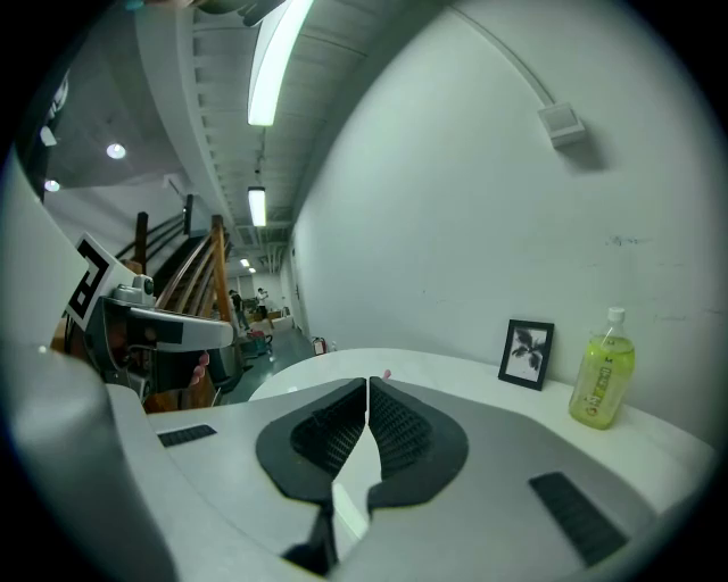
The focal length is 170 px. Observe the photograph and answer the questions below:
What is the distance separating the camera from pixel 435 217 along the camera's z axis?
54.5 cm

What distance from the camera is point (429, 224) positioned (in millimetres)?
571

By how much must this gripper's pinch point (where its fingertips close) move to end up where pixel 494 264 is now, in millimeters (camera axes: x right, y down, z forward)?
(343, -137, 302)

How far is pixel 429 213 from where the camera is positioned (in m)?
0.560

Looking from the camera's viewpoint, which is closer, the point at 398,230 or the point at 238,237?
the point at 398,230

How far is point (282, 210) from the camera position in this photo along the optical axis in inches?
116.60

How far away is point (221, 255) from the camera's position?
2.109 meters

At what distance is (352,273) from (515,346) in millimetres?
976

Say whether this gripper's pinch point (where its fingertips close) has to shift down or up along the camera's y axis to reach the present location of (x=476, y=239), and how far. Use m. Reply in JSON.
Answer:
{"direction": "up", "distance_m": 0.215}

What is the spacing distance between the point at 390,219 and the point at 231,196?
284.1 cm

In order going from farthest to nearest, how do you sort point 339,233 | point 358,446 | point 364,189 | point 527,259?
point 339,233 > point 364,189 > point 527,259 > point 358,446

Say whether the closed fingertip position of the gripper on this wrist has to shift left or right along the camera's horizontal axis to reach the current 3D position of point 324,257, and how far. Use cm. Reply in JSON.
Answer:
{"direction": "left", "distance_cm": 43.4}

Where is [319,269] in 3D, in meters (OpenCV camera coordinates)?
(-0.566, -0.277, 1.840)

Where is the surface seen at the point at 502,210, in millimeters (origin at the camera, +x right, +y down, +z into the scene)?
(343, -221, 361)

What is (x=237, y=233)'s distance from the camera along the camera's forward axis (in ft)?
9.884

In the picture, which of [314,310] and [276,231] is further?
[276,231]

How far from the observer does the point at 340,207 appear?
1.159m

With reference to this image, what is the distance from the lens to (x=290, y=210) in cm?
301.4

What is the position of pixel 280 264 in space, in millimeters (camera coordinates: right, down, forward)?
(-2493, -855, 4414)

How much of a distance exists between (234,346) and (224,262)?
131.9cm

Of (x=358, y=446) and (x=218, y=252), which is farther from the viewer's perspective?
(x=218, y=252)

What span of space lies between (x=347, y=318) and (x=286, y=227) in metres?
3.097

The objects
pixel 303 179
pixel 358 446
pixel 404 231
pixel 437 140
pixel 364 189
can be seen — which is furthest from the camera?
pixel 303 179

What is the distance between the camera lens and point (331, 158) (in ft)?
3.920

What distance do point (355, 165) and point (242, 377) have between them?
276.4 centimetres

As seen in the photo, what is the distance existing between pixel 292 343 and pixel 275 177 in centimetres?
299.3

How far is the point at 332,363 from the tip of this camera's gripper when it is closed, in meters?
0.577
